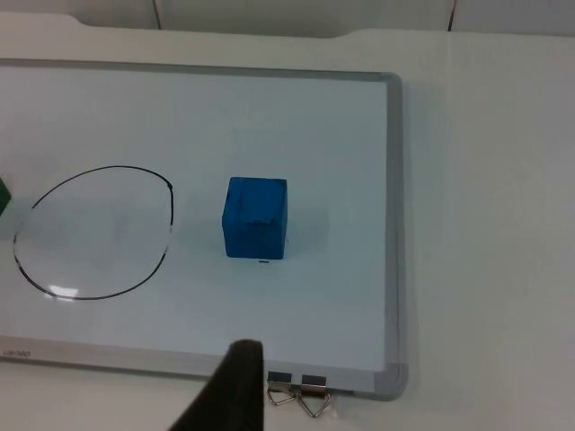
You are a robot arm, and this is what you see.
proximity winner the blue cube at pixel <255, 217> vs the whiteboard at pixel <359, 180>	The blue cube
